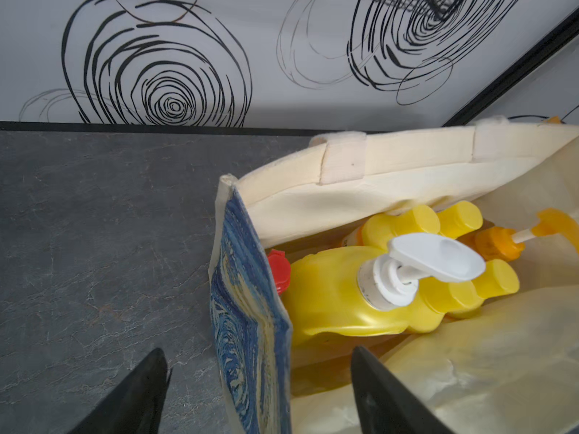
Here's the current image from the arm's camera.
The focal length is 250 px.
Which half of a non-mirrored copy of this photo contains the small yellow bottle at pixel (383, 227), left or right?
right

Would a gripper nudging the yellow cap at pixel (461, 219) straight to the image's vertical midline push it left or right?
left

